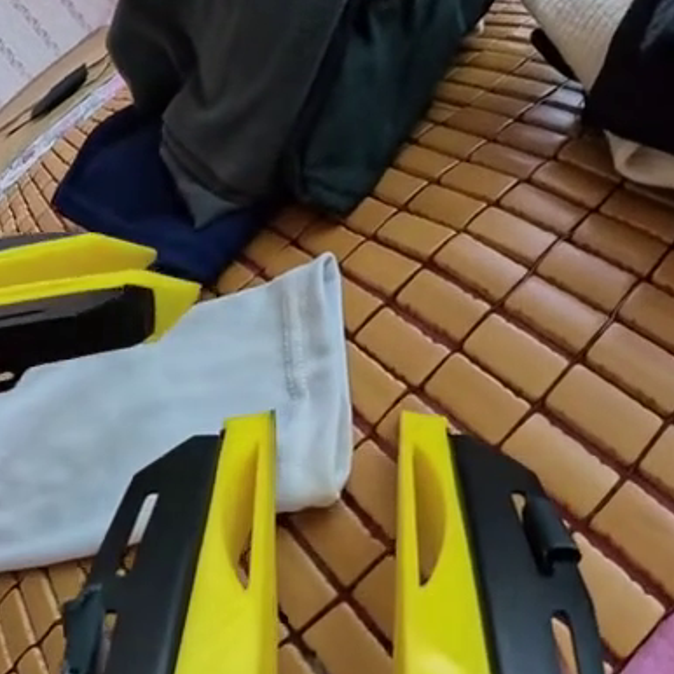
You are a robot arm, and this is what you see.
Which is at a greater distance from the camera, point (x=273, y=149) or point (x=666, y=336)?
Point (x=273, y=149).
Which is farther out, point (x=13, y=618) or point (x=433, y=79)?
Point (x=433, y=79).
What's the depth of point (x=189, y=664) in this frame? A rough figure will do. Say it as you would aloud.
Fifty-seven millimetres.
Compute the depth of point (x=521, y=365) in camera coordinates. A rough figure will do. Say it as you would aloud.
One hundred sixty-seven millimetres.
Camera-to-point (x=320, y=550) range? A rough figure will do. Say it as you would aloud.
One hundred fifty-six millimetres.
I'd like to know the distance between point (x=521, y=365) and point (x=273, y=149). A rough figure will do. Say it as you would aloud.
One hundred sixty millimetres.
